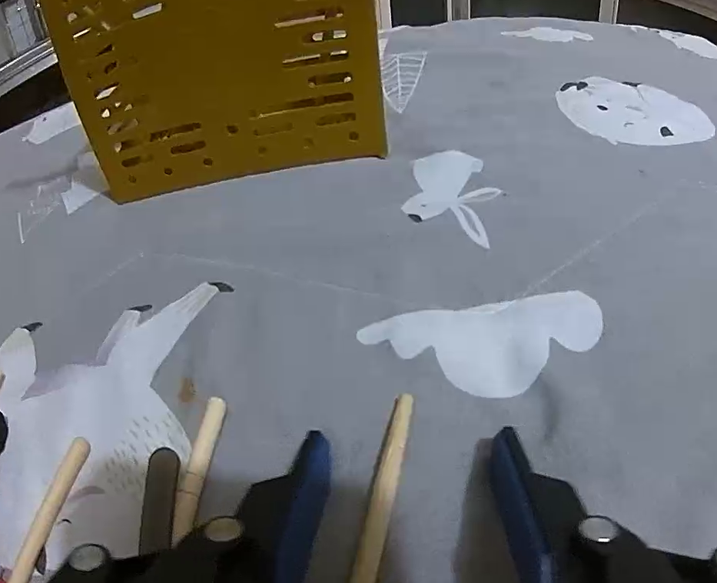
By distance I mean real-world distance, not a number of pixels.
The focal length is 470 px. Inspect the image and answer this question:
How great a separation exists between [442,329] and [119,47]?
0.186 metres

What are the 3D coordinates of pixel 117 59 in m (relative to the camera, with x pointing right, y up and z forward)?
(-0.113, 0.106, 0.179)

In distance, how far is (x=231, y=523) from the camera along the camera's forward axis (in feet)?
0.255

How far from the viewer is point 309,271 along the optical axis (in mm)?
174

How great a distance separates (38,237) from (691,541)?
0.317 metres

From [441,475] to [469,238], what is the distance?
0.304ft

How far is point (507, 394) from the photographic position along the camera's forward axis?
12.9 cm

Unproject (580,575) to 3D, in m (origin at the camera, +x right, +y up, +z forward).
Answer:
(0.036, -0.047, 0.062)

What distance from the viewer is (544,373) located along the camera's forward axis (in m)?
0.132

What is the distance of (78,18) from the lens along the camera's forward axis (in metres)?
0.160

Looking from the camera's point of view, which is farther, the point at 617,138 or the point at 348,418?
the point at 617,138

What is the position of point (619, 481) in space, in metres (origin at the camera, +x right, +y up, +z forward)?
(0.068, -0.050, 0.105)

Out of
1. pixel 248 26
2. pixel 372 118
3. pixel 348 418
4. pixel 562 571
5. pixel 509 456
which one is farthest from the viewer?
pixel 372 118

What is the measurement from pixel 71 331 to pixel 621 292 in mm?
213

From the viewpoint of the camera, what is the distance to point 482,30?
0.336m

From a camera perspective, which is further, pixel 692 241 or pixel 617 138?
pixel 617 138

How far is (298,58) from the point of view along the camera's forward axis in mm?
191

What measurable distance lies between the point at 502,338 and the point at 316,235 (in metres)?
0.084

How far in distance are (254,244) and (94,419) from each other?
0.303ft

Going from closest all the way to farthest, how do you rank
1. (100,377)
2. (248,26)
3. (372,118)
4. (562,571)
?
(562,571)
(100,377)
(248,26)
(372,118)

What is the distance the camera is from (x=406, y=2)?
121.6cm

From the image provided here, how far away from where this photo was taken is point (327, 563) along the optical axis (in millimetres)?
103

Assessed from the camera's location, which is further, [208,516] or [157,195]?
[157,195]
